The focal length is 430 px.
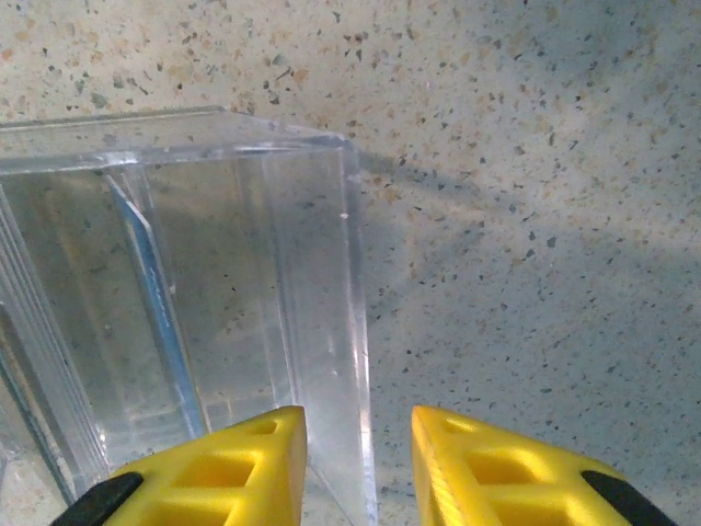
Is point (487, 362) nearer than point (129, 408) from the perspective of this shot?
No

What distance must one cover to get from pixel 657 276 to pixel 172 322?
0.616 feet

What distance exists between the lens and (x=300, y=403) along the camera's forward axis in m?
0.16

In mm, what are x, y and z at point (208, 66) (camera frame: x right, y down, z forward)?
(-38, -53, 113)

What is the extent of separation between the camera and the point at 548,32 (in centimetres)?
12.6

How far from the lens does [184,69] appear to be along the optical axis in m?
0.11

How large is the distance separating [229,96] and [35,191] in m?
0.06

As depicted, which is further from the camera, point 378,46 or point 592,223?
point 592,223

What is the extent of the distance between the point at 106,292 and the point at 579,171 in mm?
160

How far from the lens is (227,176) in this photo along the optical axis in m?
0.12

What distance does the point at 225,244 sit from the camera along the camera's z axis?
5.23 inches

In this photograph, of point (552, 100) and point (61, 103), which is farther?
point (552, 100)

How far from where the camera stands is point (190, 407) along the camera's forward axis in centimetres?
15.4

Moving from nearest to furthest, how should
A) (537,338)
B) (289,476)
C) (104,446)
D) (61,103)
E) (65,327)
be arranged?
(289,476)
(61,103)
(65,327)
(104,446)
(537,338)

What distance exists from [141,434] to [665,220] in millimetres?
212

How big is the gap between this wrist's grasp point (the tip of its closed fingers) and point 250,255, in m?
0.07

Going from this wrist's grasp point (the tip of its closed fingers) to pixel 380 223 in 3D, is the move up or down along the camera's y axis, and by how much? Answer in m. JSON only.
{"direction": "up", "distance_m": 0.049}

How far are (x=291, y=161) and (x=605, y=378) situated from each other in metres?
0.17

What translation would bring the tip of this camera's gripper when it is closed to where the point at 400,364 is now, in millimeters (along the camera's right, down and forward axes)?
(17, 3, 73)

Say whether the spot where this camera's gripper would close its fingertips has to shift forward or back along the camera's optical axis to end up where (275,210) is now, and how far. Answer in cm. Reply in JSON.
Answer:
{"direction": "forward", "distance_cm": 3.8}

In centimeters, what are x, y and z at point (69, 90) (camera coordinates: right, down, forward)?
(-7.2, -4.5, 10.9)

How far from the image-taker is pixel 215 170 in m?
0.12

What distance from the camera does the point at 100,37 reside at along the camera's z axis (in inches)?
4.16

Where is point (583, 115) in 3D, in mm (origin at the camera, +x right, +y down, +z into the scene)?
(76, -50, 139)

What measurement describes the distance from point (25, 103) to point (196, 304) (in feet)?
0.23

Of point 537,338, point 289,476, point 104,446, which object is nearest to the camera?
point 289,476

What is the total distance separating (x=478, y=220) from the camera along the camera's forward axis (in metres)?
0.15
